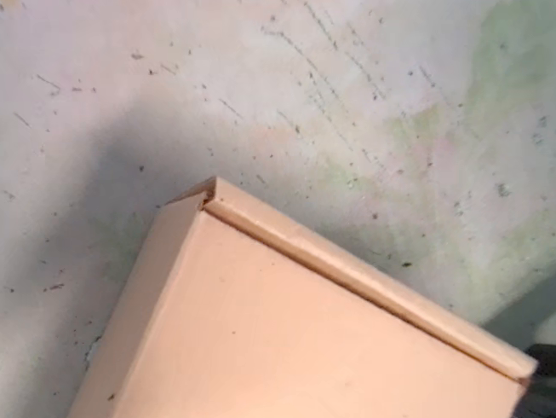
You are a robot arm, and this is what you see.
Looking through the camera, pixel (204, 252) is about 13.8 cm away.
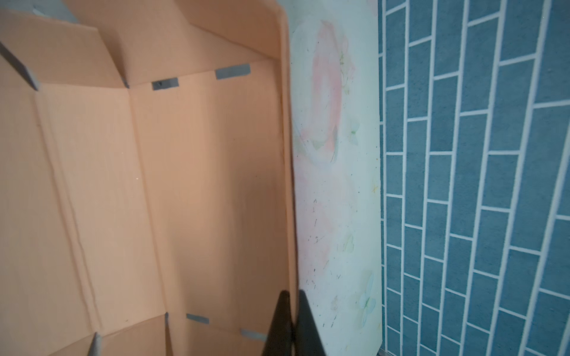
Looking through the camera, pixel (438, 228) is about 42.6 cm away.
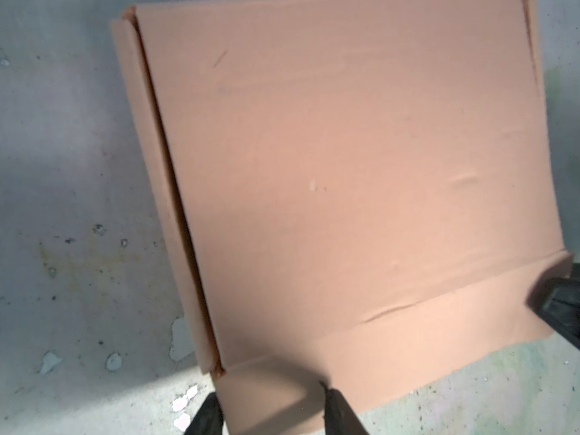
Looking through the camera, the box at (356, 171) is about 9.4 cm away.
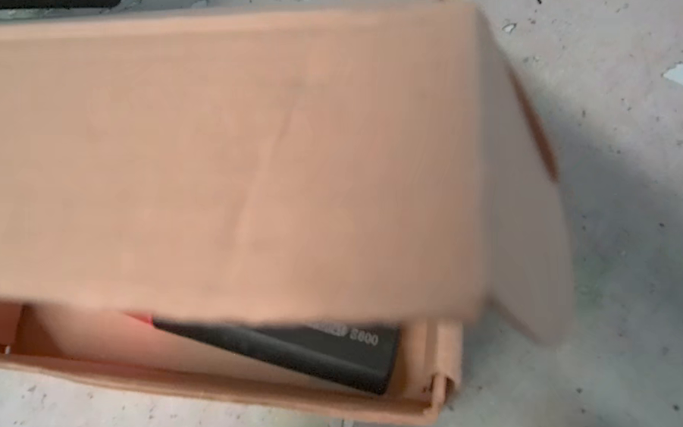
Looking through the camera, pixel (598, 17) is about 19.7 cm away.
